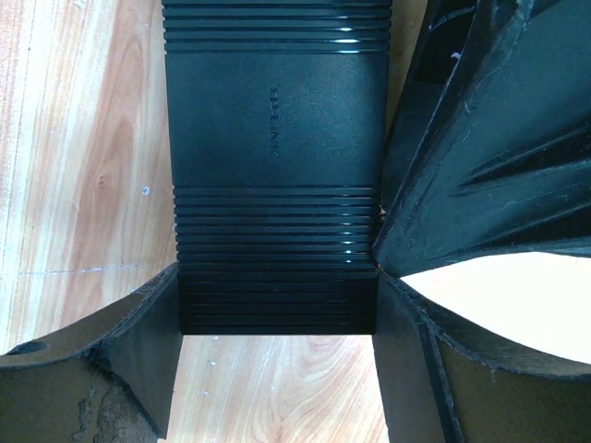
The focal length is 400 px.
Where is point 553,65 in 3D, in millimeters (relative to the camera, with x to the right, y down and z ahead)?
(51, -31, 80)

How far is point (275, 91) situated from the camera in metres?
0.116

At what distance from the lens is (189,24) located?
0.366 ft

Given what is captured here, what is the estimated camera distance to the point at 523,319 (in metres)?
0.179

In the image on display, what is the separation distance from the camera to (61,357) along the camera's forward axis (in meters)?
0.062

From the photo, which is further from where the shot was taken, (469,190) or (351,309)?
(351,309)

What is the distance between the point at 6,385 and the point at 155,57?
12.0 centimetres

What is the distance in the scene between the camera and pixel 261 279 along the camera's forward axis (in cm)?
12.8

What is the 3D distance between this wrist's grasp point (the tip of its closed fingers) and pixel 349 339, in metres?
0.048

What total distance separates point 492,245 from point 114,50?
135 mm

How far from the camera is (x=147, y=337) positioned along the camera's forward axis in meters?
0.094

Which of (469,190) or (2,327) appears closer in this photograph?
(469,190)

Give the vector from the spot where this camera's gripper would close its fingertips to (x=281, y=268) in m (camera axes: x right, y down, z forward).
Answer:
(0.001, -0.004, -0.022)

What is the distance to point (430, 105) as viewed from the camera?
0.130 m

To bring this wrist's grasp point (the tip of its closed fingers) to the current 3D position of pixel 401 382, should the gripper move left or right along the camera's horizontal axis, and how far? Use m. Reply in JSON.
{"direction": "right", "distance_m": 0.034}

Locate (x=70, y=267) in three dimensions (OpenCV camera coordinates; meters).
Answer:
(-0.086, 0.017, 0.149)

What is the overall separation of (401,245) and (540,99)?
5.0 centimetres

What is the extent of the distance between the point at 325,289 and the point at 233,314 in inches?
1.23

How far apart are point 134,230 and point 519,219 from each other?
12.7cm

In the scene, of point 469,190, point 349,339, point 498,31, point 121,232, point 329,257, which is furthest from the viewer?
point 349,339

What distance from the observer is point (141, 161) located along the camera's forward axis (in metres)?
0.144

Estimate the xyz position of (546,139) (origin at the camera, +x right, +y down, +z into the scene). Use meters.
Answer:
(0.056, -0.018, 0.090)

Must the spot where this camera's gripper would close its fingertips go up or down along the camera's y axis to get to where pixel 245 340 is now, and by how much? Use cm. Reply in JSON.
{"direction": "down", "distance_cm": 3.1}

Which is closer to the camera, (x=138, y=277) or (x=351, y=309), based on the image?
(x=351, y=309)

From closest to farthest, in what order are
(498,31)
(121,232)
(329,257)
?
(498,31) → (329,257) → (121,232)

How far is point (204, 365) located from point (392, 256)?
96 mm

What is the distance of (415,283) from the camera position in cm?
16.8
